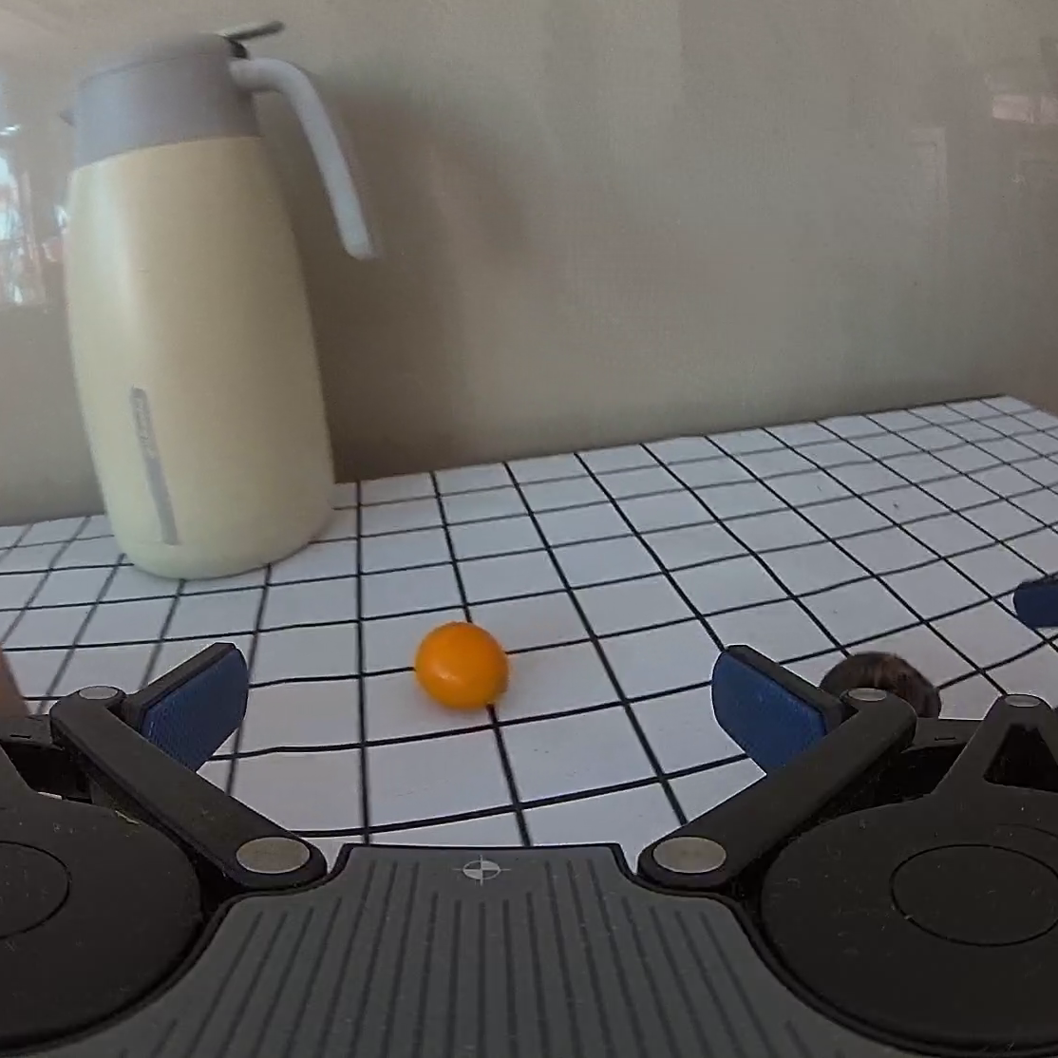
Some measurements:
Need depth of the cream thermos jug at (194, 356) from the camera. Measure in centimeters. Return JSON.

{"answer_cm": 30.9}

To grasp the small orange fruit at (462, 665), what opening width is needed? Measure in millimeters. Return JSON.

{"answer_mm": 34}

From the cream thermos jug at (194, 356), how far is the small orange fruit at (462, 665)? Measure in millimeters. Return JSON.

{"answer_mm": 189}

